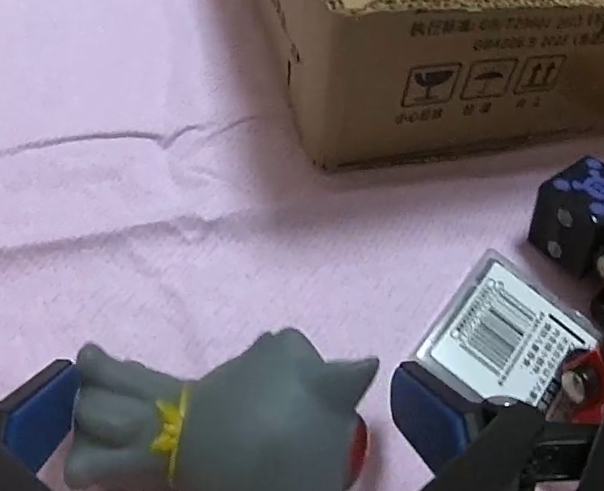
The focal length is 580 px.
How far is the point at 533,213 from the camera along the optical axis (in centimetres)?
20.6

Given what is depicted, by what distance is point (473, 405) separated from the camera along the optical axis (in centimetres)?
11.5

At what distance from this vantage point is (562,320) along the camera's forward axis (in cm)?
18.5

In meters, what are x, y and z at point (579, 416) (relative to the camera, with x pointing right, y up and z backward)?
(0.084, -0.051, -0.154)

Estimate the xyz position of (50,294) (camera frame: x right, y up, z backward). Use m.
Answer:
(-0.084, -0.017, -0.181)

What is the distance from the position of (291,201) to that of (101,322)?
0.080 metres

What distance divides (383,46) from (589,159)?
0.099 metres

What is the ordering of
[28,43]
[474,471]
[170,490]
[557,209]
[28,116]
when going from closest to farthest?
[474,471]
[170,490]
[557,209]
[28,116]
[28,43]

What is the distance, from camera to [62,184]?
20.4 centimetres

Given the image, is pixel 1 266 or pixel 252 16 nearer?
pixel 1 266

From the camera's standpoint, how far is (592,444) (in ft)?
0.282

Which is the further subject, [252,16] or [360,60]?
[252,16]

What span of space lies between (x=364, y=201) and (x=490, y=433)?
13.2cm

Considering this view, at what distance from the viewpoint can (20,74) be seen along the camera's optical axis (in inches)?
9.21

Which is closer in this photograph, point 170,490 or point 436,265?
point 170,490

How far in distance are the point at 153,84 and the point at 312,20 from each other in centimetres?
9.2

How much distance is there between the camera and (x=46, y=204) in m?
0.199

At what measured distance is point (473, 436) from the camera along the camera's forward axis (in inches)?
4.21

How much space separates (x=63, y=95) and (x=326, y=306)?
0.145 meters

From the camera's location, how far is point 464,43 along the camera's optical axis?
176mm

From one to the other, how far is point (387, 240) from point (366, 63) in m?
0.064

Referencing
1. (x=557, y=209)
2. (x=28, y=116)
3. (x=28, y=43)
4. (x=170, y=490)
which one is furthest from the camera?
(x=28, y=43)

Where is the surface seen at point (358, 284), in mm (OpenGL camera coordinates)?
(19, -13, -195)
